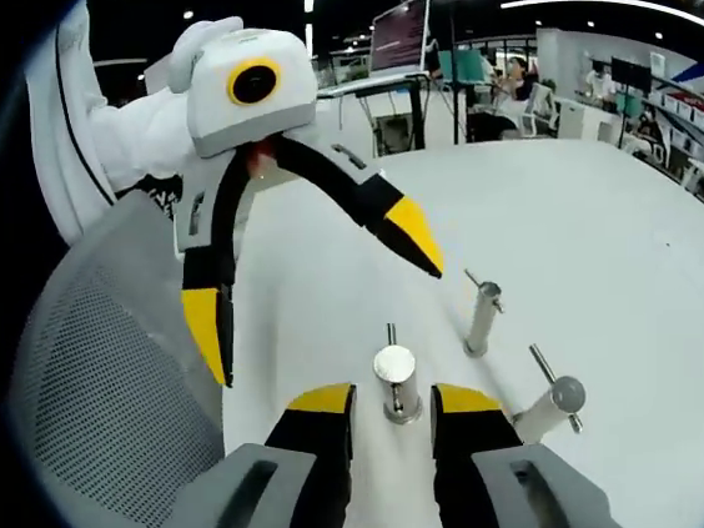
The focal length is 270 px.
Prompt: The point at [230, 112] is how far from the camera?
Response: Looking through the camera, the point at [230, 112] is about 11 cm away.

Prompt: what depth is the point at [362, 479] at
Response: The distance between the camera and the point at [362, 479] comes out to 12 cm.

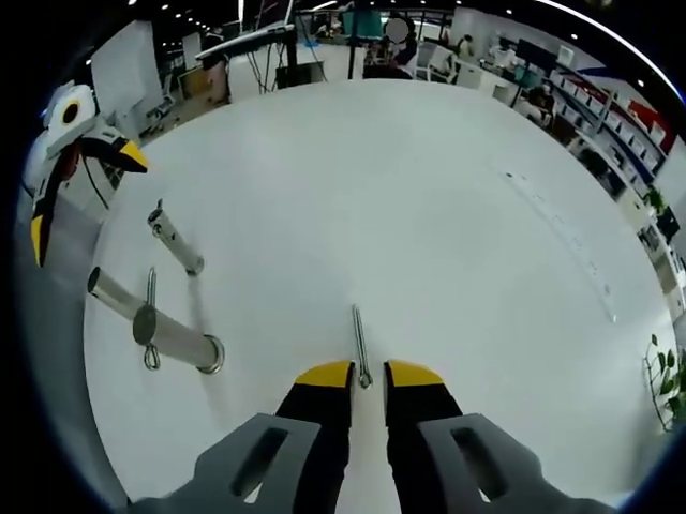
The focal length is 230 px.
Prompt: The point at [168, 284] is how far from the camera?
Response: Looking through the camera, the point at [168, 284] is about 14 cm away.

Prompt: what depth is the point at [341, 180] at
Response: The distance between the camera and the point at [341, 180] comes out to 21 cm.

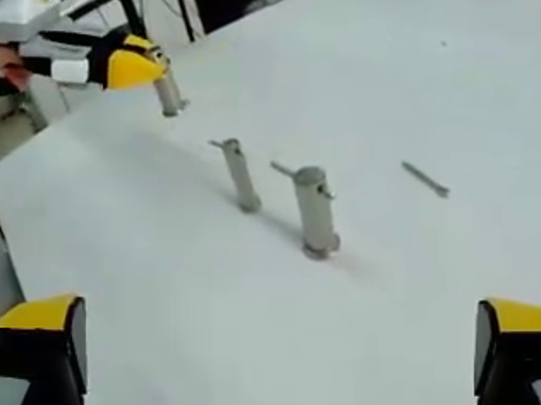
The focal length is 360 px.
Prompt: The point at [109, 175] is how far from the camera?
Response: Looking through the camera, the point at [109, 175] is about 38 cm away.

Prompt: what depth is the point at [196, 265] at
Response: The distance between the camera and the point at [196, 265] comes out to 26 cm.

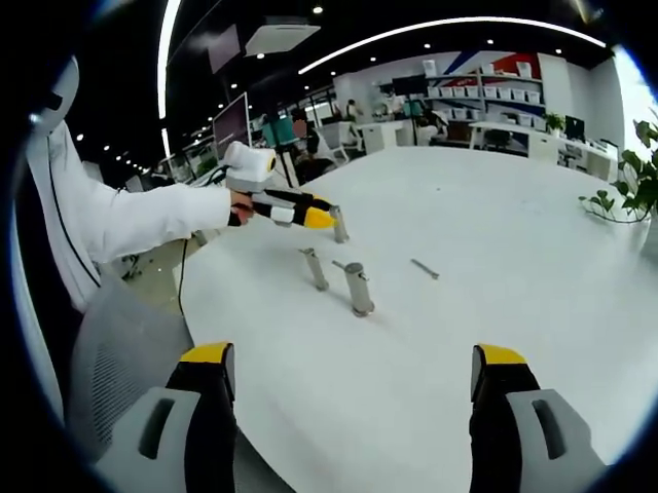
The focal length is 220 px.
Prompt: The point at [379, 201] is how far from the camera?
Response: Looking through the camera, the point at [379, 201] is about 49 cm away.

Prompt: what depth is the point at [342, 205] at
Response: The distance between the camera and the point at [342, 205] comes out to 52 cm.

